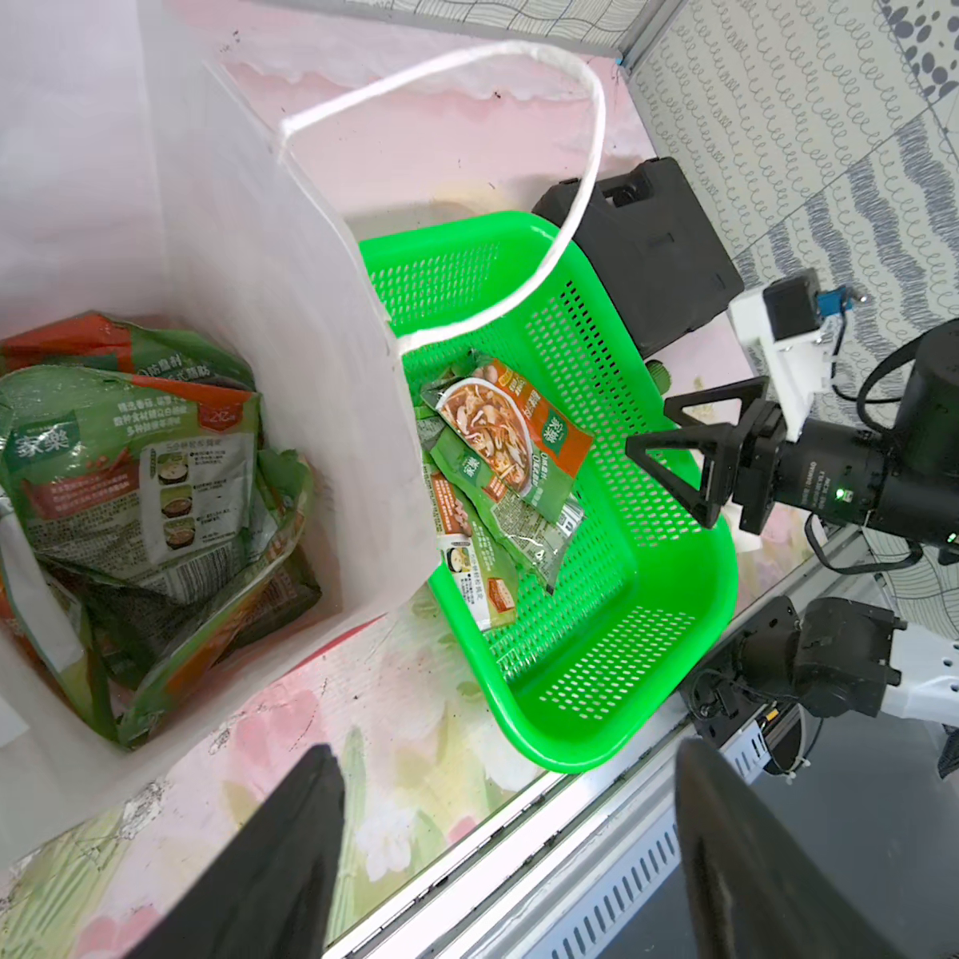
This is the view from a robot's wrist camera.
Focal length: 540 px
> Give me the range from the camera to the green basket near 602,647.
471 mm
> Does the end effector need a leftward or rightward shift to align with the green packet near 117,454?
left
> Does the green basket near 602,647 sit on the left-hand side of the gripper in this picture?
no
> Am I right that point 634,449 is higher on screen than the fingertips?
yes
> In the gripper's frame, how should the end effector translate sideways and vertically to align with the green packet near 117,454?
left 194 mm; down 27 mm
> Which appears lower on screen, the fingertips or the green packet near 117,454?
the fingertips
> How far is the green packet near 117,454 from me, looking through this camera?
267 mm
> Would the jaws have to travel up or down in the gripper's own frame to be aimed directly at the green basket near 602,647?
down
